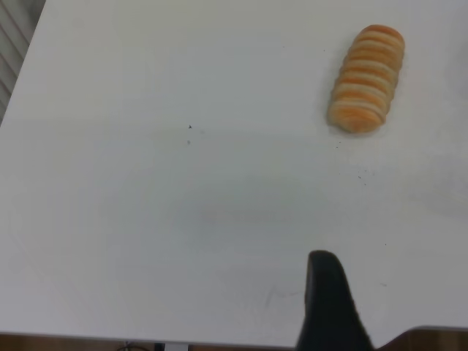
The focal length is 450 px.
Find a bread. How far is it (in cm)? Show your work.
Location: (366, 79)
Edge pixels: (340, 69), (395, 88)
Span in pixels = √((395 - 340)² + (88 - 69)²) = 58 px
Real span ≈ 6.5 cm
Distance from the camera = focal length · real span / span in pixels = 450 · 6.5 / 58 = 50.4 cm
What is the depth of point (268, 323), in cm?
41.5
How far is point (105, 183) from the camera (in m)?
0.482
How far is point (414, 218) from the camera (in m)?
0.461
